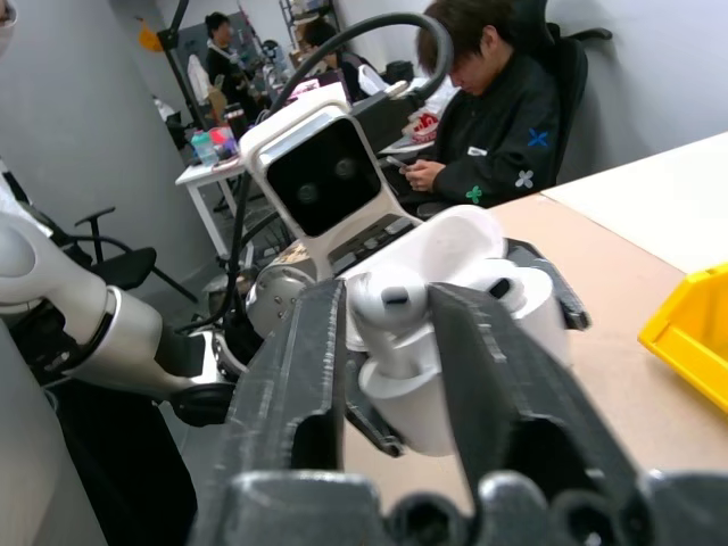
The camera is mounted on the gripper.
Estimate the distance from the camera to the earbud at x=387, y=305. [metres] Number only. 0.113
I need to know which of the seated person at x=501, y=126 and the spot at pixel x=532, y=503 is farther from the camera. seated person at x=501, y=126
Looking at this photo, is the spot at pixel x=428, y=444 farther from the camera than the spot at pixel x=681, y=514? True or false? true
